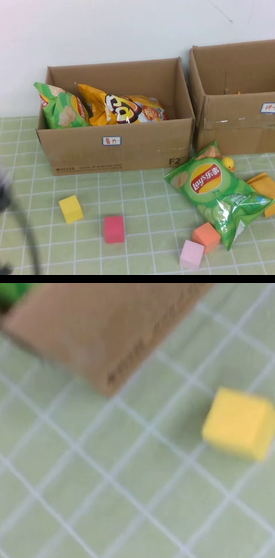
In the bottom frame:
farther from camera: point x=224, y=538 or point x=57, y=439?
point x=57, y=439
Please report the distance between the lens and the yellow cube at x=242, y=423.
41.5 cm
Need the closer of point x=250, y=397 and point x=3, y=469 to the camera.
point x=250, y=397
